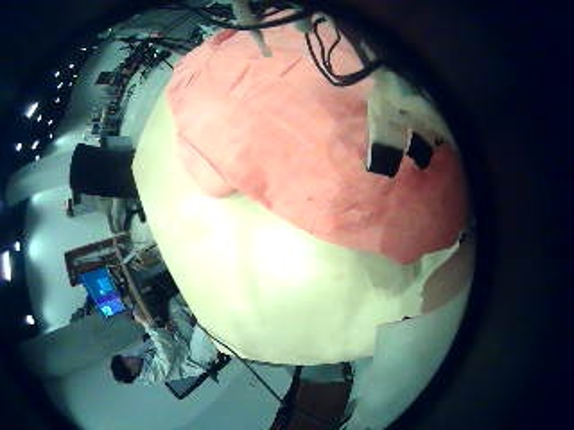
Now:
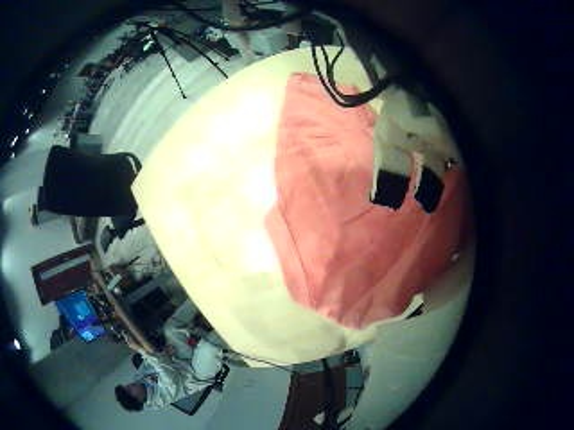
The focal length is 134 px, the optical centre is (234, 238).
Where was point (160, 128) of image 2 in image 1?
hidden
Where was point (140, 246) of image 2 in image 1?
hidden
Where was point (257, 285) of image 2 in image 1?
[195, 230]
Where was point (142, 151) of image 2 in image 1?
hidden
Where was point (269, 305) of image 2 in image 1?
[209, 257]
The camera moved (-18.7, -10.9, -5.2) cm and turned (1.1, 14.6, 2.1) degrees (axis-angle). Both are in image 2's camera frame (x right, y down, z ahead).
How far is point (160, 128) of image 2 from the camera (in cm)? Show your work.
Match in image 1: hidden, so can't triangulate
Estimated depth ≈ 107.1 cm
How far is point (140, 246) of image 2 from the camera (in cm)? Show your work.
Match in image 1: hidden, so can't triangulate
Estimated depth ≈ 156.1 cm
